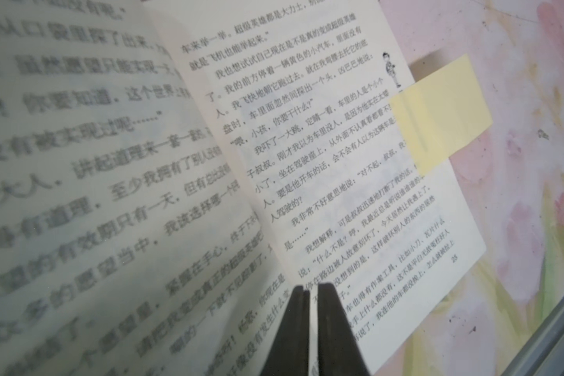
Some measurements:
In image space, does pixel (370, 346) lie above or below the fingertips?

In the frame, pixel (370, 346) is below the fingertips.

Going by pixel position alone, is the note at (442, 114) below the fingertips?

No.

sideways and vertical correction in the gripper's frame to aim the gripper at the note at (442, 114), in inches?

The sideways and vertical offset from the gripper's axis to the note at (442, 114) is 3.3 inches right and 1.2 inches up.

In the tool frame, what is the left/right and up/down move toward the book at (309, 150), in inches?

The gripper should go 0.1 inches left and 1.1 inches up.

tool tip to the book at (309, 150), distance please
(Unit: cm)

That's about 6.6 centimetres.

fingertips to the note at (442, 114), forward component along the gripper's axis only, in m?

It's 0.100 metres.

